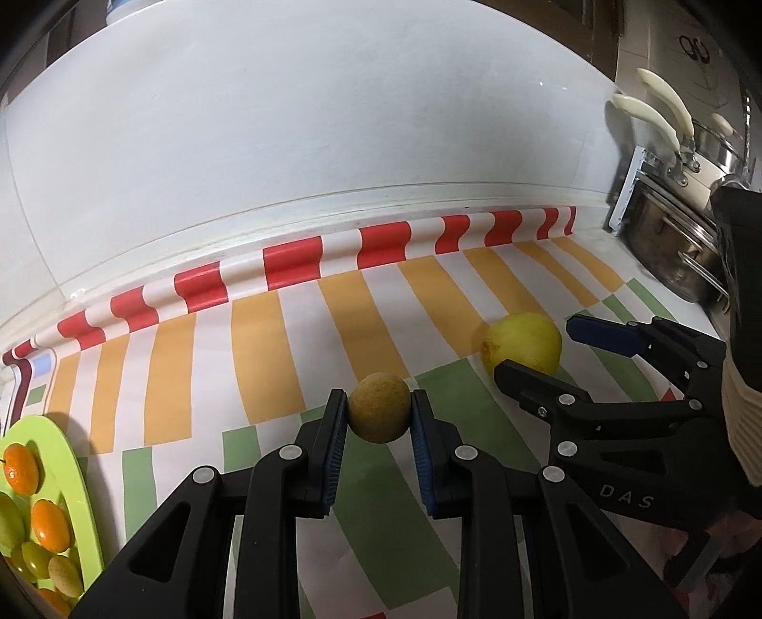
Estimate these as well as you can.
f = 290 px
Input: If the camera were pointing due north, would the large yellow-green round fruit at 527,338 be west or east of the small brownish-yellow round fruit at 379,400?
Output: east
Input: Suppose a hand passes sideways just in front of the lens, blocking the large yellow-green round fruit at 527,338 earlier than the small brownish-yellow round fruit at 379,400. From which side, left or right, did it enter?
Output: right
